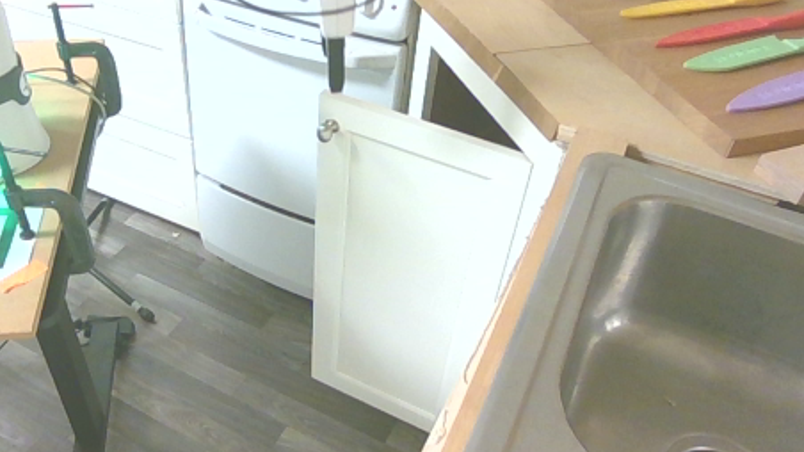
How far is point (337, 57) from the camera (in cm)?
87.4
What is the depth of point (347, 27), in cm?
80.1
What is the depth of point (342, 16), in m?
0.79
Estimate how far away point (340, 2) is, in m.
0.78
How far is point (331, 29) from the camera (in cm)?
80.1
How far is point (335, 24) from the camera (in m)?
0.80
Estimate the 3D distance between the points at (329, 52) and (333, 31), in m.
0.07
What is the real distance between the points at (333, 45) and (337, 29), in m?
0.06
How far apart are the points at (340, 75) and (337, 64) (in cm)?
1.8
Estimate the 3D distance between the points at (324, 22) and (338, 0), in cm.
2.9
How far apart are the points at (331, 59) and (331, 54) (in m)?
0.008
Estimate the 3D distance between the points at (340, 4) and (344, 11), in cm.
0.9
